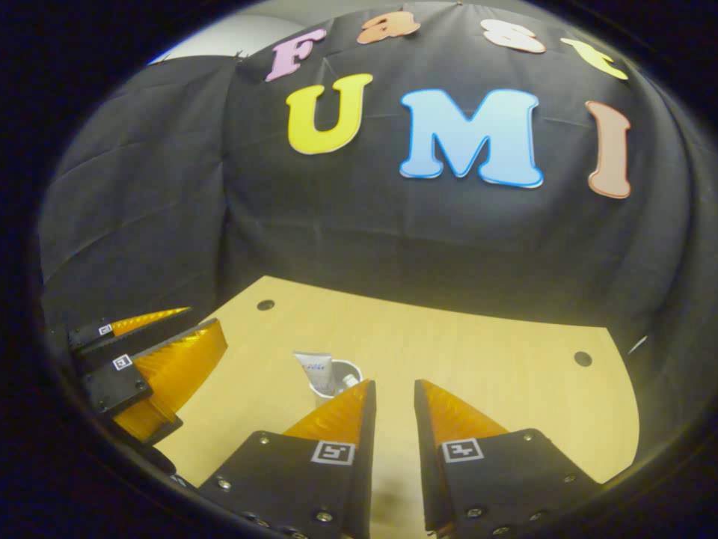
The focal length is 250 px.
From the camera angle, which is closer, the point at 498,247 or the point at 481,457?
the point at 481,457

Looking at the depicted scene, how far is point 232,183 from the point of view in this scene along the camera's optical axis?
28.03 inches

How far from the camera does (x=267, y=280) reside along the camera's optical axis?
0.714 metres

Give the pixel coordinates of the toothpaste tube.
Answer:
[315, 368]

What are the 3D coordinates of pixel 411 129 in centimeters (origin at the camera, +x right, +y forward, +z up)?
(10.1, 44.0, 34.0)

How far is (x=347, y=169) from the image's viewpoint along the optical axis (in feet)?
1.809

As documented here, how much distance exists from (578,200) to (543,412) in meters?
0.464

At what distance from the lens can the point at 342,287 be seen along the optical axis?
0.697 meters

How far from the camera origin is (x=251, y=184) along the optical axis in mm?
682

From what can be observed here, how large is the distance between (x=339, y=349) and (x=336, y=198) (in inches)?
15.80

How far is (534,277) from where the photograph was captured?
44.2cm

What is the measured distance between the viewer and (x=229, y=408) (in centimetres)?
30.4

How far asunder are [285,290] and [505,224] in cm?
56.7

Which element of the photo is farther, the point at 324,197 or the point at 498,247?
the point at 324,197

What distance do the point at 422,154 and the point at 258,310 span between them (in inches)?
21.67

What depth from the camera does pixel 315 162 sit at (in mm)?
573

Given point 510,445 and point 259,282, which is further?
point 259,282

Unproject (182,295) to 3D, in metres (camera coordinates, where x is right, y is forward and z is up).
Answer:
(-0.630, 0.705, -0.082)

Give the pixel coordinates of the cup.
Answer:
(346, 371)
